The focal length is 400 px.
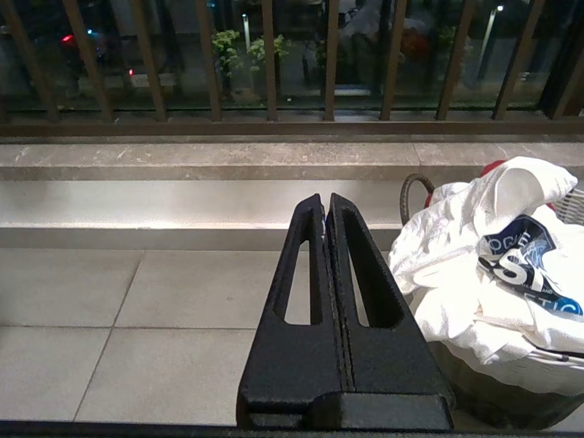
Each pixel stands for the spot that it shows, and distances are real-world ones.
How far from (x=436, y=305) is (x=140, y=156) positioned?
0.712 m

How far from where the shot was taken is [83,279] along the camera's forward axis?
0.994 m

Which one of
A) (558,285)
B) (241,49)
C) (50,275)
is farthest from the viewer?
(50,275)

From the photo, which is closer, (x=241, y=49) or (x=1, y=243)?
(x=241, y=49)

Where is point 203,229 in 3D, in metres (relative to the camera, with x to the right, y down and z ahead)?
(-0.230, 0.027, 1.018)

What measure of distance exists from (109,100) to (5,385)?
2.118 ft

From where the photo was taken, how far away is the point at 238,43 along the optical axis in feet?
2.681

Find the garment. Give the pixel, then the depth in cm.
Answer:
(446,267), 50.1 cm

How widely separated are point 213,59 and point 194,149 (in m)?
0.205

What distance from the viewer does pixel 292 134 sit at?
0.917 m

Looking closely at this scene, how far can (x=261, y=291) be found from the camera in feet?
3.116

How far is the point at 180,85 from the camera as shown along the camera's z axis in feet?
2.922

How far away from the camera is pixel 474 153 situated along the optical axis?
2.907ft

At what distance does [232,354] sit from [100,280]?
41.4 centimetres

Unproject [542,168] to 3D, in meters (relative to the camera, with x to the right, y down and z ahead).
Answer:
(0.268, -0.054, 0.421)

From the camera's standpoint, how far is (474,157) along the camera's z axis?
877 millimetres

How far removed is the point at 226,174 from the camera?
2.899 feet

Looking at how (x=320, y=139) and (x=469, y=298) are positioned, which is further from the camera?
(x=320, y=139)
